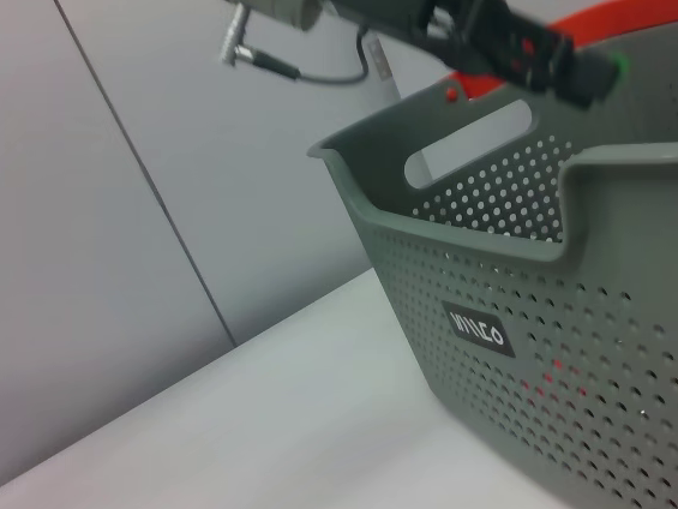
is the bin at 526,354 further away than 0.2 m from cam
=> Yes.
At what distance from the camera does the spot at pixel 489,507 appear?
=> 39.5 cm.
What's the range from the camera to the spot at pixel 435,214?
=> 52.6 cm.
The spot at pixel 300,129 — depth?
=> 80.8 cm.
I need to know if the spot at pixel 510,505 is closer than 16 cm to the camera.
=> No.
